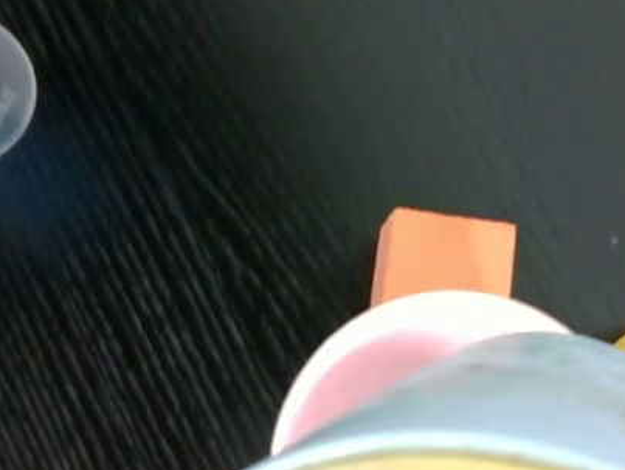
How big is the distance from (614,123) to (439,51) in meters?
0.062

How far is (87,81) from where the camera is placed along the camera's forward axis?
297 mm

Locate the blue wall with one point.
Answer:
(548, 414)

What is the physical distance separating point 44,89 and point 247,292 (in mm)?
90

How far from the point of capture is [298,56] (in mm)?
304

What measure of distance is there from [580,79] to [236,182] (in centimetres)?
11.9

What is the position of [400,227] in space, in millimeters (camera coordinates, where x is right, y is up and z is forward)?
(24, 2, 248)

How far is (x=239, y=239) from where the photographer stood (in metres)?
0.292

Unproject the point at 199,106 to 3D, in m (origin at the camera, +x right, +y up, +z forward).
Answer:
(-0.036, 0.041, 0.298)

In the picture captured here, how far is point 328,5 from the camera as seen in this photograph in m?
0.308

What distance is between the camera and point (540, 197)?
30.2 centimetres

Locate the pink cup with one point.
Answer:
(368,374)

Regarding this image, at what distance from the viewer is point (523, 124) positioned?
306 mm

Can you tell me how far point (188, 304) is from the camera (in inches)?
11.32

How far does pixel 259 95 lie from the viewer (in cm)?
30.1

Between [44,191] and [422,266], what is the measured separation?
12.2 centimetres
